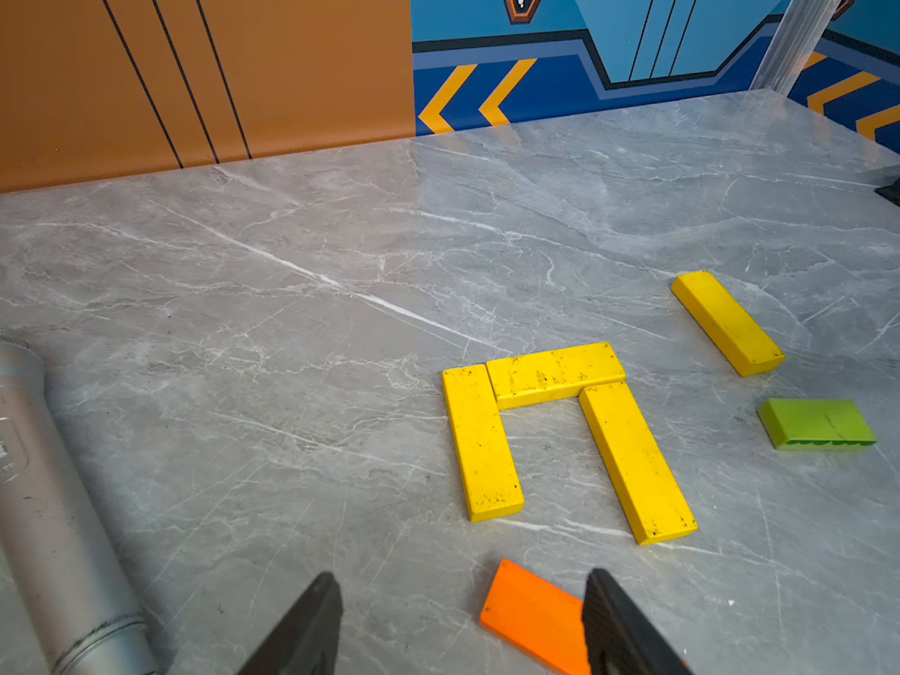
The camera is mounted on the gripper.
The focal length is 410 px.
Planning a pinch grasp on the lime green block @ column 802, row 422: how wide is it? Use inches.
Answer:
about 1.3 in
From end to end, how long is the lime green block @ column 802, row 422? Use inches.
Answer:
about 2.5 in
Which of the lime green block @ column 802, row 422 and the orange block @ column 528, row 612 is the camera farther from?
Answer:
the lime green block
